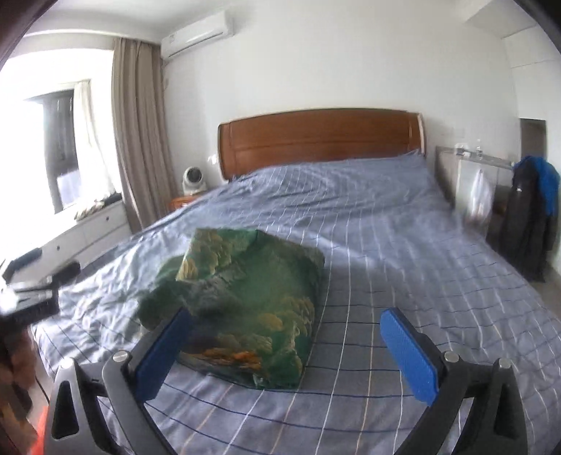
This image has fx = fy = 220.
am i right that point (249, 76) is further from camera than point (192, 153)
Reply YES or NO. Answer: NO
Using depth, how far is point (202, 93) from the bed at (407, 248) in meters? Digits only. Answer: 2.47
